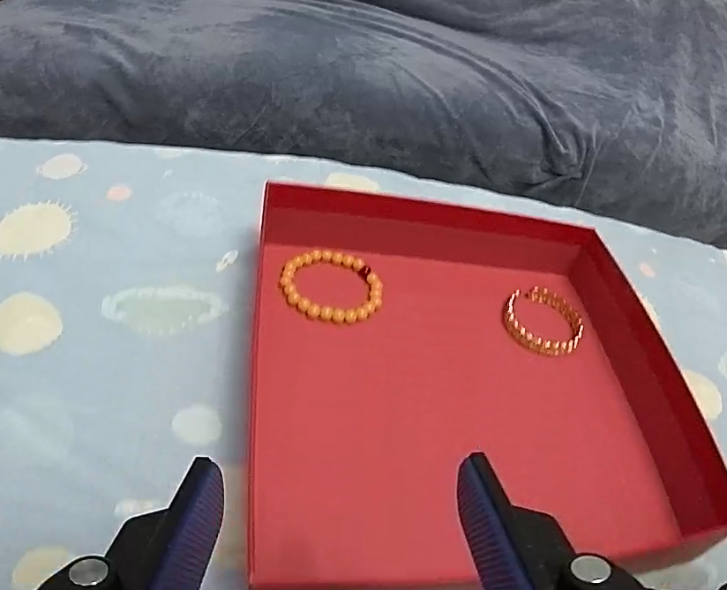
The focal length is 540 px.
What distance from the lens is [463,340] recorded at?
33.0 centimetres

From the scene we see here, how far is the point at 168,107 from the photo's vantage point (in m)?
0.766

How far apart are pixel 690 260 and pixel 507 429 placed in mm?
349

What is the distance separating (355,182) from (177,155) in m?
0.150

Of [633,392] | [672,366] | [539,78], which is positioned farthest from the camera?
[539,78]

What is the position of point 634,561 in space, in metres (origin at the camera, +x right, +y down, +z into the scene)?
(0.123, 0.117, 0.200)

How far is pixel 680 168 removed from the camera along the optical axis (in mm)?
937

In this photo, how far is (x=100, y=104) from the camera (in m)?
0.744

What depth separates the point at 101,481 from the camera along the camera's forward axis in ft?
0.703

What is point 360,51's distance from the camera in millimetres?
842

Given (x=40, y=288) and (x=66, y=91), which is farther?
(x=66, y=91)

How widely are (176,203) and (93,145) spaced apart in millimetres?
122

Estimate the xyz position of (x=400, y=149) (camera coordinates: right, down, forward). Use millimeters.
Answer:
(62, -236, 858)

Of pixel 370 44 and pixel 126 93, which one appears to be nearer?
pixel 126 93

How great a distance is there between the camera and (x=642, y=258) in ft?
1.522

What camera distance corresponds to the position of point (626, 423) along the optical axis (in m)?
0.307

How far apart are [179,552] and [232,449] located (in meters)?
0.166

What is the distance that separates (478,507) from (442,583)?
9.0 cm

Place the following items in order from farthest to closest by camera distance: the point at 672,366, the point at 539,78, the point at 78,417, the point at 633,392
the point at 539,78 → the point at 633,392 → the point at 672,366 → the point at 78,417

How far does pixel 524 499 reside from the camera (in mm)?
255

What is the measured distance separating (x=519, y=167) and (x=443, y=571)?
802 millimetres

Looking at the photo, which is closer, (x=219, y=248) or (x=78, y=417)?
(x=78, y=417)

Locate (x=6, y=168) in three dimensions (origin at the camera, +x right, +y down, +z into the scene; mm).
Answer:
(-295, -111, 374)
